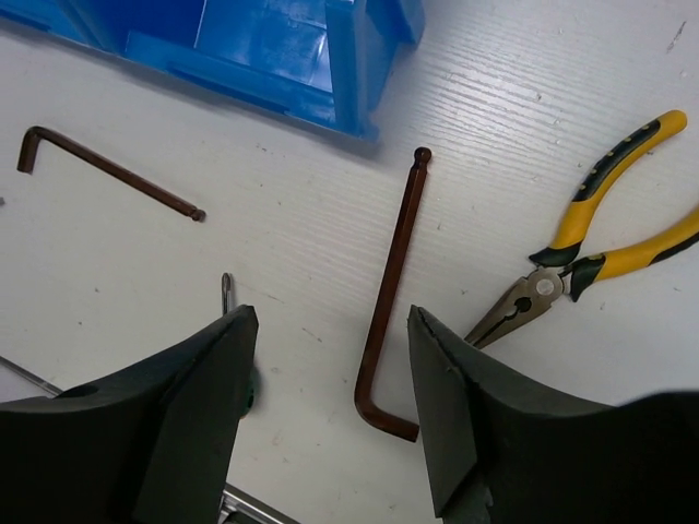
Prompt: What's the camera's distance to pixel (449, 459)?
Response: ~0.092 m

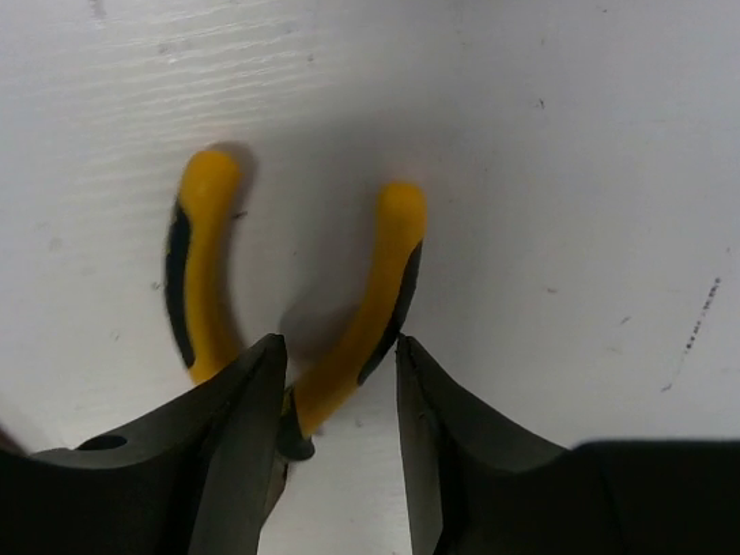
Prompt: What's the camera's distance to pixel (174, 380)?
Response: ~0.162 m

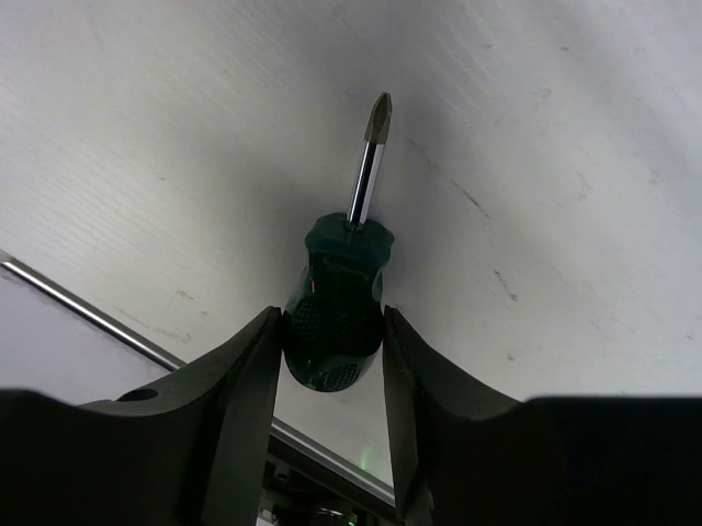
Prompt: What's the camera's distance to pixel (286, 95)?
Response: ~0.117 m

